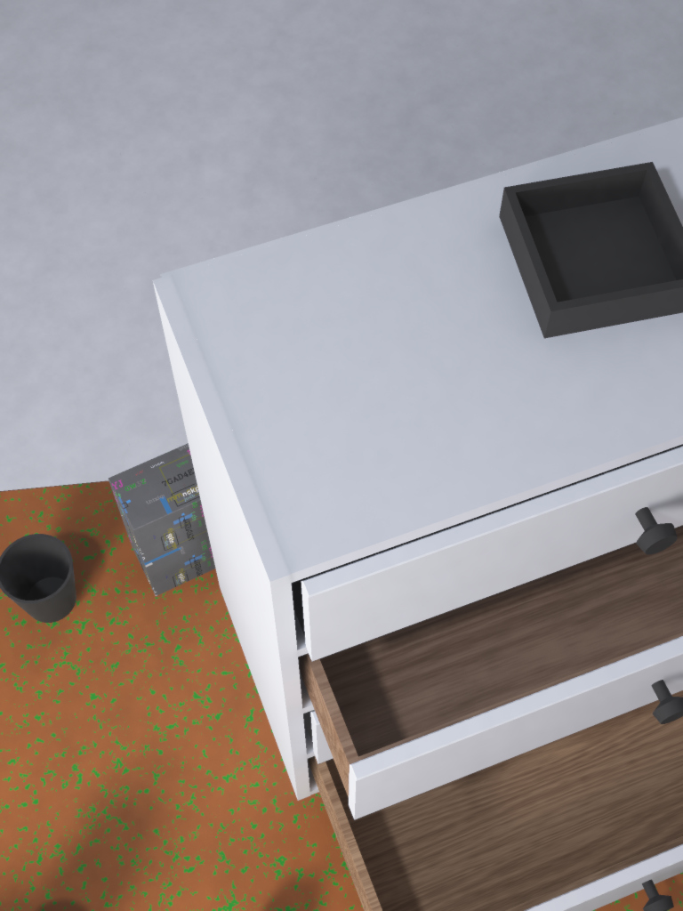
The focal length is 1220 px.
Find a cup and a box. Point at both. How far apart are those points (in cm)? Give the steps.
Cup: at (39, 576), depth ≈ 131.0 cm
Box: at (164, 519), depth ≈ 118.1 cm
Offset across the image ≈ 16.8 cm
Depth offset = 131.0 - 118.1 = 12.9 cm
Straight-line distance = √(offset across the image² + depth offset²) = √(16.8² + 12.9²) = 21.2 cm
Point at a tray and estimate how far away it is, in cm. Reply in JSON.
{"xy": [596, 248], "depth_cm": 85.8}
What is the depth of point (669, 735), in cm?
121.9
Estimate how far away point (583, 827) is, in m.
1.17
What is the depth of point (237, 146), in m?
2.73
